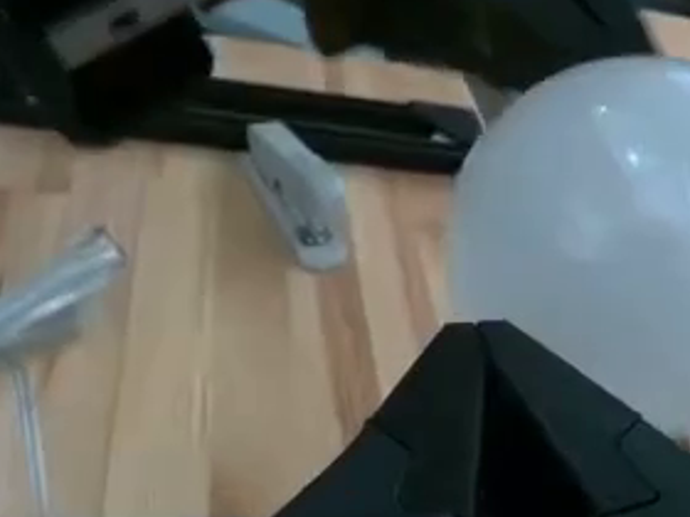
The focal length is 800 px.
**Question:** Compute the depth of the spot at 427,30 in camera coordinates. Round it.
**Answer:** 17 cm

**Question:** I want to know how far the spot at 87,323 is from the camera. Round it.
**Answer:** 45 cm

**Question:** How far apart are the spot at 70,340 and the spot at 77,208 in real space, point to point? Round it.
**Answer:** 11 cm

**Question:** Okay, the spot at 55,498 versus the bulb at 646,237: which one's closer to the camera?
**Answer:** The bulb at 646,237

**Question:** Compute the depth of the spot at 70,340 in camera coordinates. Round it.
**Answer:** 43 cm

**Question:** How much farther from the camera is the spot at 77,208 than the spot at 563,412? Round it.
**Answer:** 44 cm

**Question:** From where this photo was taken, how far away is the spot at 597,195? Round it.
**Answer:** 13 cm

